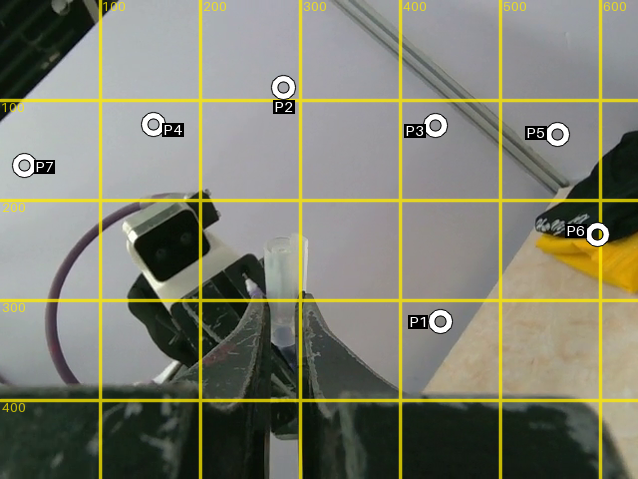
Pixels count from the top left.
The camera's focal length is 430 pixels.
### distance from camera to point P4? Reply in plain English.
The camera is 80.6 cm from point P4.

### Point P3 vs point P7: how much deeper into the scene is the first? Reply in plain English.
I'd say 16.6 cm.

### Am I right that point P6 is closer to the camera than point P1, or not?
yes

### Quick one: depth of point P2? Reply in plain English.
I'd estimate 86.2 cm.

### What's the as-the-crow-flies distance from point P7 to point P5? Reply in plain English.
~100.5 cm

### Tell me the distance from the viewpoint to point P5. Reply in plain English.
Looks like 85.4 cm.

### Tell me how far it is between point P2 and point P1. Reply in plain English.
Around 57.0 cm.

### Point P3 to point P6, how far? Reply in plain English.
My estimate is 44.3 cm.

